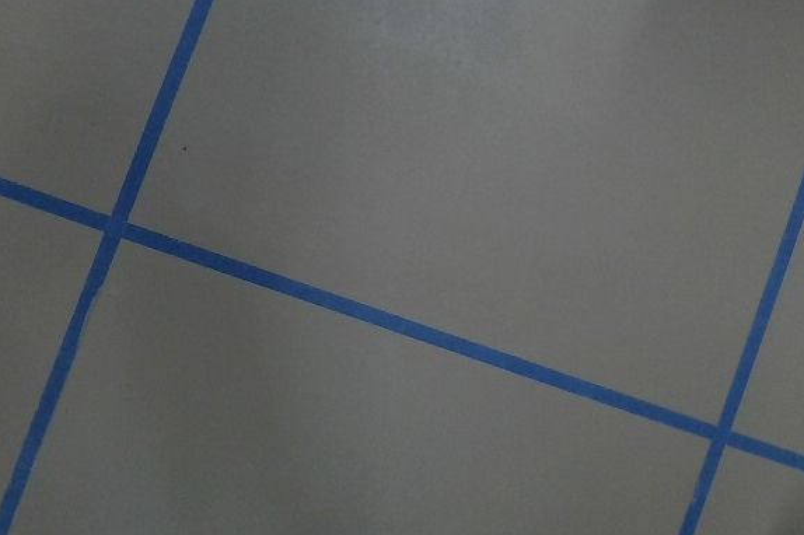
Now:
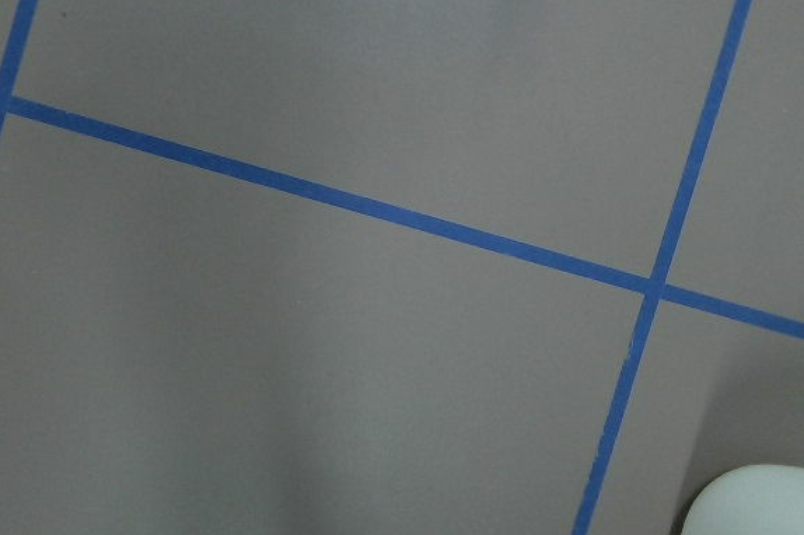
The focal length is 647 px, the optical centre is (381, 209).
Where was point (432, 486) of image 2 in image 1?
out of view
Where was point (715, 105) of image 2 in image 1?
[782, 265]
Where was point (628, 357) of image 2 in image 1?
[693, 501]
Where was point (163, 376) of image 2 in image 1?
[249, 502]
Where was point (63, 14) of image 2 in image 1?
[184, 149]
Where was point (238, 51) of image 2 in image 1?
[346, 192]
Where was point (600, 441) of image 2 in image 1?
out of view
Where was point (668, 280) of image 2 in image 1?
[734, 428]
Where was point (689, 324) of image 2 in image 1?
[751, 470]
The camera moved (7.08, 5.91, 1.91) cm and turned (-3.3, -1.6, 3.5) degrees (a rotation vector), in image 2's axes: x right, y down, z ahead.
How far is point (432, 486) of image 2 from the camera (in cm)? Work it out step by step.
In image 1: out of view, so can't triangulate
Depth ≈ 39.6 cm
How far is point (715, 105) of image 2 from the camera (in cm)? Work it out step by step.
In image 1: (782, 265)
Lens distortion: small
With the camera's turn undone = (782, 265) rotated by (3.3, 1.6, -3.5) degrees = (808, 203)
Disparity in y = 203 - 105 = 98 px
Pixels from centre = 203 - 209 = -6 px
Depth = (focal length × move down - pixels from centre × move ahead) / disparity = (647 × 5.91 - (-6) × 1.91) / 98 = (3823.77 - (-11.46)) / 98 = 3835.23 / 98 = 39.1 cm
